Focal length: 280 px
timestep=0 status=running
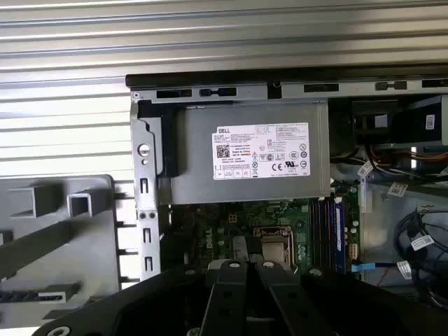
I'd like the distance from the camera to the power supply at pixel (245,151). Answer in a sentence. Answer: The power supply at pixel (245,151) lies at roughly 222 millimeters from the camera.
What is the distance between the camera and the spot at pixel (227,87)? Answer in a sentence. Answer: As far as I can tell, the spot at pixel (227,87) is 209 millimeters from the camera.
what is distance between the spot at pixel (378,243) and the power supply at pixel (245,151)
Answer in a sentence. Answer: The 3D distance between the spot at pixel (378,243) and the power supply at pixel (245,151) comes to 286 millimeters.
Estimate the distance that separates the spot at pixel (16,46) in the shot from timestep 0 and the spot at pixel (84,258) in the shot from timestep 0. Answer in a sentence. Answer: The direct distance between the spot at pixel (16,46) in the shot from timestep 0 and the spot at pixel (84,258) in the shot from timestep 0 works out to 301 millimeters.
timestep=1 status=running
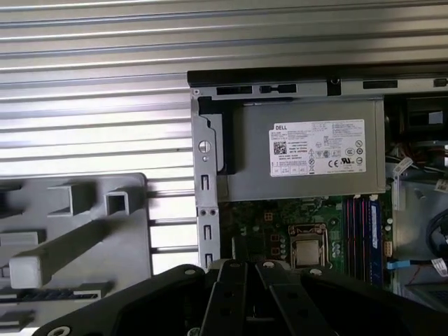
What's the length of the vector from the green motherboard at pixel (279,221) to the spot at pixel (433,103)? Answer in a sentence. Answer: distance from the green motherboard at pixel (279,221) to the spot at pixel (433,103) is roughly 214 millimeters
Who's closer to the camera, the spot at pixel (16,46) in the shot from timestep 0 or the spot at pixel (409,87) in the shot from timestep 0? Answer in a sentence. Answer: Of the spot at pixel (16,46) in the shot from timestep 0 and the spot at pixel (409,87) in the shot from timestep 0, nearest the camera position is the spot at pixel (409,87) in the shot from timestep 0.
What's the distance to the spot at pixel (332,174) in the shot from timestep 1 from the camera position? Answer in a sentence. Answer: The distance between the lens and the spot at pixel (332,174) in the shot from timestep 1 is 223 millimeters.
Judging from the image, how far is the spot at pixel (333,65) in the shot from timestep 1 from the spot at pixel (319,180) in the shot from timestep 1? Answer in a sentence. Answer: The estimated distance from the spot at pixel (319,180) in the shot from timestep 1 to the spot at pixel (333,65) in the shot from timestep 1 is 216 millimeters.
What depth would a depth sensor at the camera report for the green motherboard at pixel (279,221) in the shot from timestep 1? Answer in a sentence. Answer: The camera is separated from the green motherboard at pixel (279,221) in the shot from timestep 1 by 370 millimeters.
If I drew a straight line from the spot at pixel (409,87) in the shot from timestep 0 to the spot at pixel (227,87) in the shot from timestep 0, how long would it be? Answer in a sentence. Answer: The vector from the spot at pixel (409,87) in the shot from timestep 0 to the spot at pixel (227,87) in the shot from timestep 0 has a length of 141 millimeters.
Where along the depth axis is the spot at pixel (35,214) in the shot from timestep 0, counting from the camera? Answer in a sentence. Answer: The range from the camera to the spot at pixel (35,214) in the shot from timestep 0 is 337 millimeters.
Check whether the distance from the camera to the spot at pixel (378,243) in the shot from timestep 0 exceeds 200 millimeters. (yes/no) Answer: Yes.
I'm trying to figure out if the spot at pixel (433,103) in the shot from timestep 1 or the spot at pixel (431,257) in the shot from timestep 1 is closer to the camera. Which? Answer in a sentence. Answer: Between the spot at pixel (431,257) in the shot from timestep 1 and the spot at pixel (433,103) in the shot from timestep 1, the nearer to the camera turns out to be the spot at pixel (433,103) in the shot from timestep 1.
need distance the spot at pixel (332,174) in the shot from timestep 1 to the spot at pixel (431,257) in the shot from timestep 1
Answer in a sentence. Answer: The Euclidean distance from the spot at pixel (332,174) in the shot from timestep 1 to the spot at pixel (431,257) in the shot from timestep 1 measures 288 millimeters.
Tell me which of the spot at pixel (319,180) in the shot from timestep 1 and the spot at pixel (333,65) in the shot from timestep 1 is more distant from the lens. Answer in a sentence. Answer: Of the spot at pixel (319,180) in the shot from timestep 1 and the spot at pixel (333,65) in the shot from timestep 1, the one with the larger depth is the spot at pixel (333,65) in the shot from timestep 1.
